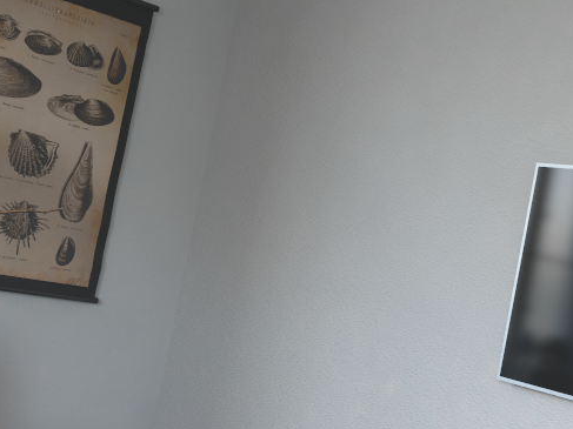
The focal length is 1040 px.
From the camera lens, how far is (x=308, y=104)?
3740mm

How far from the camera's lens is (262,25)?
158 inches

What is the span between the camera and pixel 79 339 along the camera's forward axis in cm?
385

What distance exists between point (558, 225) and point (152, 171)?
5.59 ft

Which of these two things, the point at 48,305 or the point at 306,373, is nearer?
the point at 306,373

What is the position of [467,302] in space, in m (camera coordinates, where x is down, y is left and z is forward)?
(0.26, -0.53, 3.07)

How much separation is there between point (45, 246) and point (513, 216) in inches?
65.2

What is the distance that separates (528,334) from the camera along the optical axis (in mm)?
2847

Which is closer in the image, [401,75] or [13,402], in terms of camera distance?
[401,75]

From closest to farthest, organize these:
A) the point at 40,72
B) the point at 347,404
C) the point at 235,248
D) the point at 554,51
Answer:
1. the point at 554,51
2. the point at 347,404
3. the point at 40,72
4. the point at 235,248

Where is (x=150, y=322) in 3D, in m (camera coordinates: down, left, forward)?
(0.42, 0.53, 4.05)

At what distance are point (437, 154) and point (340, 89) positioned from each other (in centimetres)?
53

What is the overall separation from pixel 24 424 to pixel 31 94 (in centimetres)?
119

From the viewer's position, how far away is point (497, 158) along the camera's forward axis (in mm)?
3076

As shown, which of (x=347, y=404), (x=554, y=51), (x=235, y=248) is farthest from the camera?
(x=235, y=248)

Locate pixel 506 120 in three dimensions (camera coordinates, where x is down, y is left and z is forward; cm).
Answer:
(-28, -64, 307)

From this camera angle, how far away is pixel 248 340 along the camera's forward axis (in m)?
3.77

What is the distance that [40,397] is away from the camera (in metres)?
3.77

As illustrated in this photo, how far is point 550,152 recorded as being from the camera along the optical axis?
9.65 ft

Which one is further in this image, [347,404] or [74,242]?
[74,242]

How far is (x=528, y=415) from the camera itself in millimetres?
2852

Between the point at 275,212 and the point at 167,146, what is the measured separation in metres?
0.55

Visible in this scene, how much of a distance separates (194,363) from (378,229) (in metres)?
1.02
